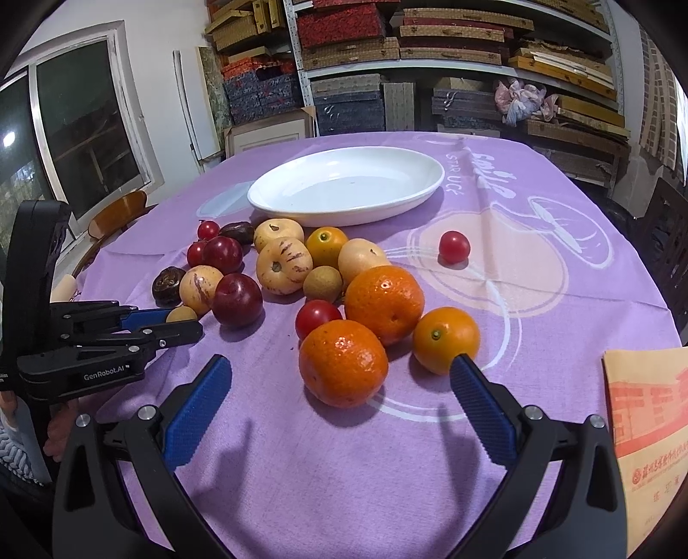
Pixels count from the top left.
If you measured straight from the orange at pixel (343, 361) to the lone tomato at pixel (453, 246) with a ruler, what would you get? -> Approx. 140 mm
Tell me the width of the orange in the real world. -> Approx. 43 mm
Which one is deeper in the image, the lone tomato or the orange? -> The lone tomato
